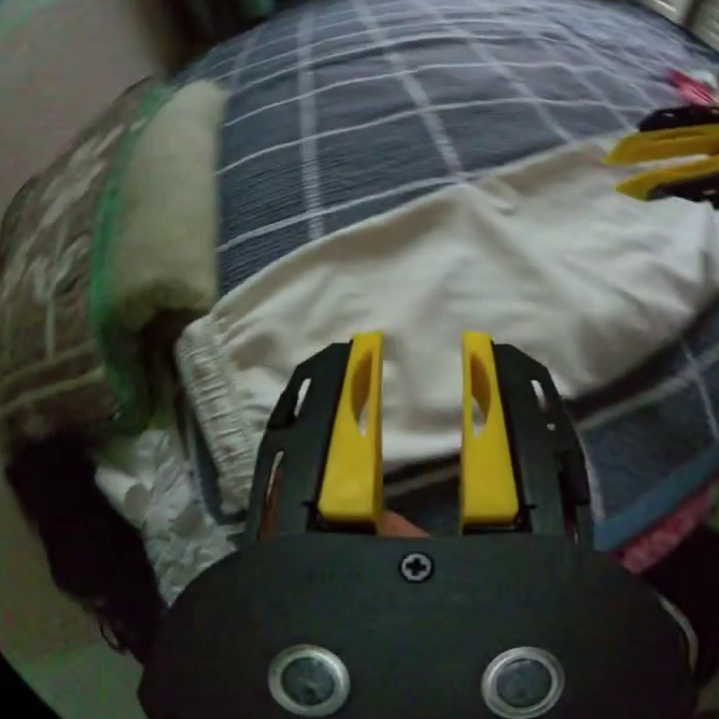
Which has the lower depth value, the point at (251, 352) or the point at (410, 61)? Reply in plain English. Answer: The point at (251, 352) is closer.
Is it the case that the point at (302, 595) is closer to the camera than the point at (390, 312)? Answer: Yep.
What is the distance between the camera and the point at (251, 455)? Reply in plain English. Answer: Somewhere near 24.5 cm.
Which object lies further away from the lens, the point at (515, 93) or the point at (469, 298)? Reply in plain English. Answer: Looks like the point at (515, 93).
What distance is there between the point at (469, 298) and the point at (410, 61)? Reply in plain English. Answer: Straight line: 55.1 cm.
